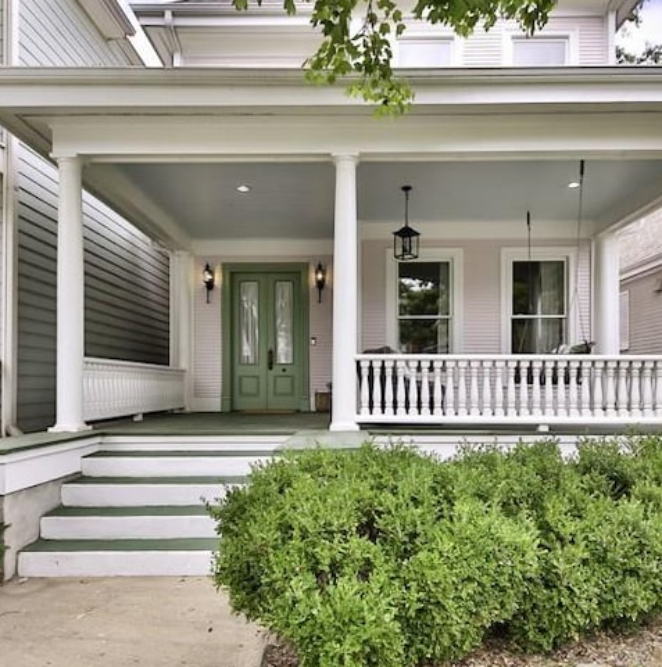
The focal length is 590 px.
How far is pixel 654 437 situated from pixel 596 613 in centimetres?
155

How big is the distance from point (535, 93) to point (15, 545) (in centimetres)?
543

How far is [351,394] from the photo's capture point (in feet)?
18.0

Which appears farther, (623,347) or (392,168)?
(623,347)

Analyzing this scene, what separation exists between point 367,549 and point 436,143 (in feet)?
13.5

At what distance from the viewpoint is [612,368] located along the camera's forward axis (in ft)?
18.6

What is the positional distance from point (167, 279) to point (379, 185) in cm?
589

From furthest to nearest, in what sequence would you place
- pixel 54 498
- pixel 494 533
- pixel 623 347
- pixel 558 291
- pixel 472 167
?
pixel 623 347
pixel 558 291
pixel 472 167
pixel 54 498
pixel 494 533

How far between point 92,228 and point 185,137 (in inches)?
132

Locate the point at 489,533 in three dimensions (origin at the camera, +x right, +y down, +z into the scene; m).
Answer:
(0.65, 0.82, 2.42)

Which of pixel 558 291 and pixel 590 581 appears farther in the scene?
pixel 558 291

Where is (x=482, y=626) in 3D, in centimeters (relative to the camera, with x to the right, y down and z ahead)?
(61, 118, 238)

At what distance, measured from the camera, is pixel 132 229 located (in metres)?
9.93

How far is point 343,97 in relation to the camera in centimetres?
513

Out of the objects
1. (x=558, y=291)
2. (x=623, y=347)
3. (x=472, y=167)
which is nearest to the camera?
(x=472, y=167)

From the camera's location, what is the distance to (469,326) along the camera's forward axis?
28.6ft

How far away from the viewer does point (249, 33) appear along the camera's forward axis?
966 cm

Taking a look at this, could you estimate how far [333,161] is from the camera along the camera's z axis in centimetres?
557

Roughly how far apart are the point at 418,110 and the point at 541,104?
108cm

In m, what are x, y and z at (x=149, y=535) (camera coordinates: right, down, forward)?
(-1.37, 1.54, 4.64)

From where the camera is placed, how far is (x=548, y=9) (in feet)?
12.0

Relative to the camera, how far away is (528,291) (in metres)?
8.74

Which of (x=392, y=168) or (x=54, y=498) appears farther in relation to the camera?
(x=392, y=168)
